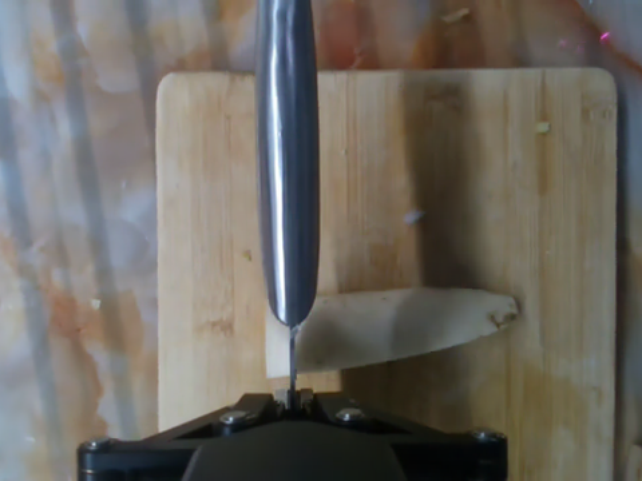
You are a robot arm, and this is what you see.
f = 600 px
distance camera the white radish at [409, 328]
Reply in plain English.
294 millimeters from the camera.
I want to know how far point [214, 263] is from the camera. Reply in plain English.
307 millimeters.
Estimate how far from the lens point [150, 315] is. Reply in plain English.
I'd say 324 millimeters.
Depth of point [367, 88] from the viewer? Reply in plain English.
Approximately 311 millimeters.
